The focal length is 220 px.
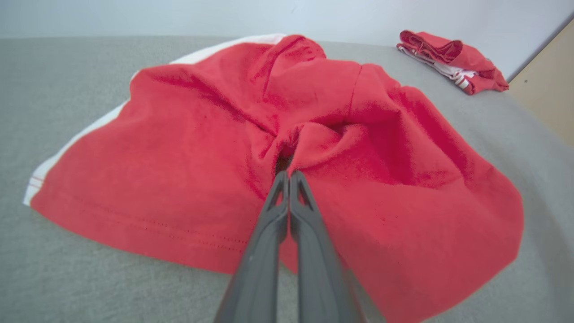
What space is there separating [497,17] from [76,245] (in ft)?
3.786

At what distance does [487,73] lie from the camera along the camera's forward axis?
1.279ft

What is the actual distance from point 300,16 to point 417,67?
0.268m

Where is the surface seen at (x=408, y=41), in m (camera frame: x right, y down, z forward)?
(0.235, -0.219, 0.415)

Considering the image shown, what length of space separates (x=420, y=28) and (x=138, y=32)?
28.35 inches

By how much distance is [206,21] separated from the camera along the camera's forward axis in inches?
16.56

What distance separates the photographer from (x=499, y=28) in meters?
0.745

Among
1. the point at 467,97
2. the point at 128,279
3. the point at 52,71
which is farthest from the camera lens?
the point at 467,97

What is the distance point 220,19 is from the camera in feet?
1.404

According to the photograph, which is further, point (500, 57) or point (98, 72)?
point (500, 57)

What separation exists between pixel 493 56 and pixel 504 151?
872 mm

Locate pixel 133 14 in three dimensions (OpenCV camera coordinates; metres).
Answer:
(-0.263, -0.244, 0.369)

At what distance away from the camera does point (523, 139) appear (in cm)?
32.3

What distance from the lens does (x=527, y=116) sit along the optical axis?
1.255 ft

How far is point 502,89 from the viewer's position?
16.77 inches

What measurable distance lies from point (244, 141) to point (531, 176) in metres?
0.362

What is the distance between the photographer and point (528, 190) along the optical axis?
247 millimetres

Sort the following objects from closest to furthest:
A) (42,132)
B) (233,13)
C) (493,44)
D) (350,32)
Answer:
(42,132)
(233,13)
(350,32)
(493,44)

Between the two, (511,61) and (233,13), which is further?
(511,61)

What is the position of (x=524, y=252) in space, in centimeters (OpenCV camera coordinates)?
(22.0, 9.0, 19.0)

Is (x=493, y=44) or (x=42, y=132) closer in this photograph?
(x=42, y=132)

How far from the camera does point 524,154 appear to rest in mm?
297

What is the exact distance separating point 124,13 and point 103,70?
8.02 inches
